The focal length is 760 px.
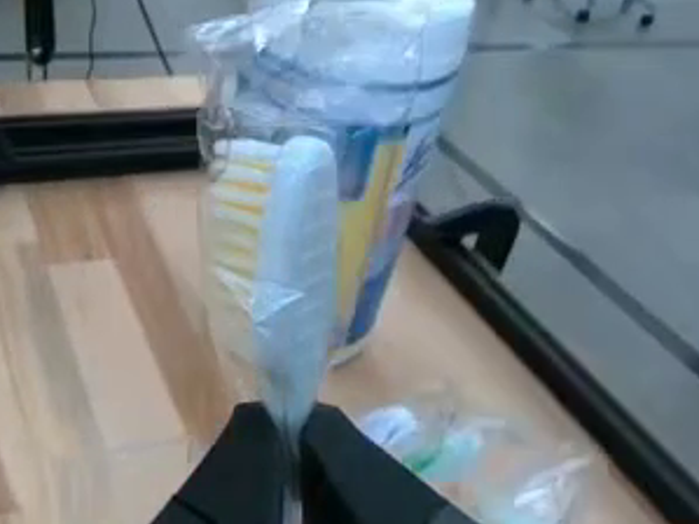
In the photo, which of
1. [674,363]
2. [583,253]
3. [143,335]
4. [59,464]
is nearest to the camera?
[59,464]

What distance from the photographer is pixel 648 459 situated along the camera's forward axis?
435 mm

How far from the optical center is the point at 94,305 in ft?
1.494

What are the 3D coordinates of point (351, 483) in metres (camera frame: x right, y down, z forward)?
(0.000, 0.023, 0.080)

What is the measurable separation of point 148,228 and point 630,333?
1877 millimetres

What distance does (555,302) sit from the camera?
7.302ft

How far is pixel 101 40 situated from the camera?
9.591ft

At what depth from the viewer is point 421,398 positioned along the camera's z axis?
1.501 ft

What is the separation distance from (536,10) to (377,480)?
4.772m

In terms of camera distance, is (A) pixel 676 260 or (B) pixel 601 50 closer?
(A) pixel 676 260

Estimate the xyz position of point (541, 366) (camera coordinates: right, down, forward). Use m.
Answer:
(0.116, 0.065, 0.495)

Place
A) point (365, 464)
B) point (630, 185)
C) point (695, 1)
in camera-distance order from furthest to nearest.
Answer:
point (695, 1) → point (630, 185) → point (365, 464)

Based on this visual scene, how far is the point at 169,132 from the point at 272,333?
22.16 inches

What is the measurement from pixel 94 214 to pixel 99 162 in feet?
0.187

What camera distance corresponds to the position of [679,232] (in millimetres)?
2720

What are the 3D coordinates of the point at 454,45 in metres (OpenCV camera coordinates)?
(0.046, -0.099, 0.368)

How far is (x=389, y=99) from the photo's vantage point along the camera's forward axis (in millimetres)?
355

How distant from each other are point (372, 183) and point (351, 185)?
0.42 inches

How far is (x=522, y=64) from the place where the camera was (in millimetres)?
3769

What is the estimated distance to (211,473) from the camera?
0.260 ft

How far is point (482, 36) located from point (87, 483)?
3941 mm

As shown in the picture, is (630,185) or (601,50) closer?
(630,185)

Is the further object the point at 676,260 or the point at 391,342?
the point at 676,260
